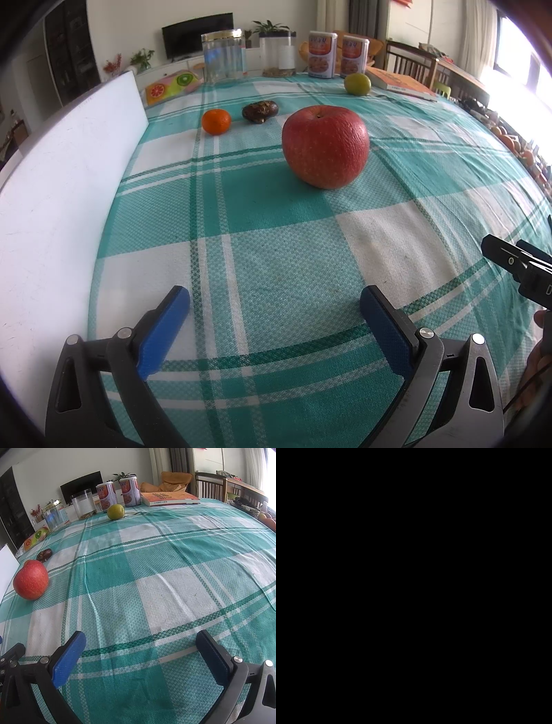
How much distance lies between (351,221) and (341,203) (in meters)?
0.017

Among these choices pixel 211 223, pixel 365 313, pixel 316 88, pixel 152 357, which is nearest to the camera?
pixel 152 357

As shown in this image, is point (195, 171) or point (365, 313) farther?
point (195, 171)

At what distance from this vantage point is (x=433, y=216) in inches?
5.58

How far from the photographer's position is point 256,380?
8.5 cm

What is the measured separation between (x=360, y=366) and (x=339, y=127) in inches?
5.53

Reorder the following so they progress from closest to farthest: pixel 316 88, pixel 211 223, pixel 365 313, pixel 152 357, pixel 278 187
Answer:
pixel 152 357
pixel 365 313
pixel 211 223
pixel 278 187
pixel 316 88

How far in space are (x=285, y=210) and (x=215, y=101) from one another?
263 millimetres

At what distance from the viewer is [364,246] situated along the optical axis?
12.9cm

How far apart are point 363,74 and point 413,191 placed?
28.0 centimetres

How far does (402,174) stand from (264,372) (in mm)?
197

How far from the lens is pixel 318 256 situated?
0.416 feet

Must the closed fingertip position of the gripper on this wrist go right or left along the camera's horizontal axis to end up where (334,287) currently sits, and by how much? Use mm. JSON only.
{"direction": "right", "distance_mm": 35}

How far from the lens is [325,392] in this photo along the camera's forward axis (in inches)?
3.14

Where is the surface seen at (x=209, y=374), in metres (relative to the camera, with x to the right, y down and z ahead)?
(-0.032, 0.074, 0.086)

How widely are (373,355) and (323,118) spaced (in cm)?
14.4

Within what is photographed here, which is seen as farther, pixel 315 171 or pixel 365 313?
pixel 315 171

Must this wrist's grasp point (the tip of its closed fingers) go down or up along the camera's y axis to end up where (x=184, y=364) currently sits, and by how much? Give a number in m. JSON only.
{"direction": "down", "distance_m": 0.037}

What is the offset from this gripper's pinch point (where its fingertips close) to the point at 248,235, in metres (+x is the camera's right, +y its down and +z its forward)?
(-0.016, -0.030, 0.006)

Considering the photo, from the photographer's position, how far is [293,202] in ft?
0.504

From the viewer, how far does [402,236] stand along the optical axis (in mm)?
132

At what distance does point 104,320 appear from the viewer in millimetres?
98

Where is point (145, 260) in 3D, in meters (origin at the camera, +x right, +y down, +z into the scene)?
(-0.087, 0.022, 0.125)

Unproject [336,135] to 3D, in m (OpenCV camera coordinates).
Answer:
(0.040, -0.059, 0.121)

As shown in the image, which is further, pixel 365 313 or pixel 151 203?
pixel 151 203

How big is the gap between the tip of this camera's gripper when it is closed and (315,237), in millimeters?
40

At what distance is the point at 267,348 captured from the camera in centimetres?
9.6
